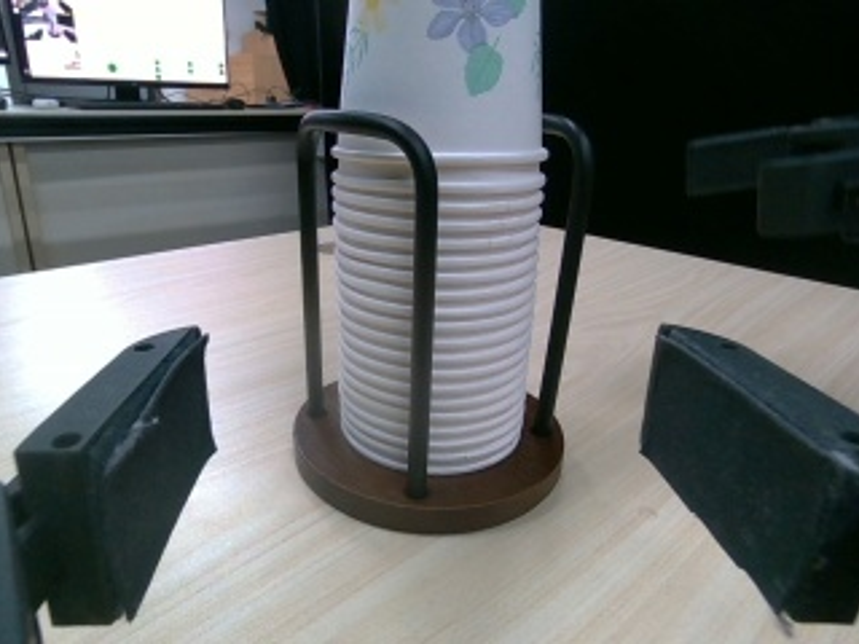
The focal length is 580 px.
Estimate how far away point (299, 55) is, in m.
1.829
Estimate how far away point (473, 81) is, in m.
0.164
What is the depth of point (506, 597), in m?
0.169
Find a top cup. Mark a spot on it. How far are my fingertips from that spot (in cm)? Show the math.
Where the fingertips would meet: pixel (420, 361), depth ≈ 11.4 cm
Top cup: pixel (444, 55), depth ≈ 16.1 cm
Forward = object depth − fingertip depth = 16.1 − 11.4 = 4.7 cm
Right of the fingertips ≈ 1.1 cm
Down from the fingertips ≈ -8.2 cm
Straight-line distance = √(forward² + right² + down²) = √(4.7² + 1.1² + (-8.2)²) = 9.5 cm
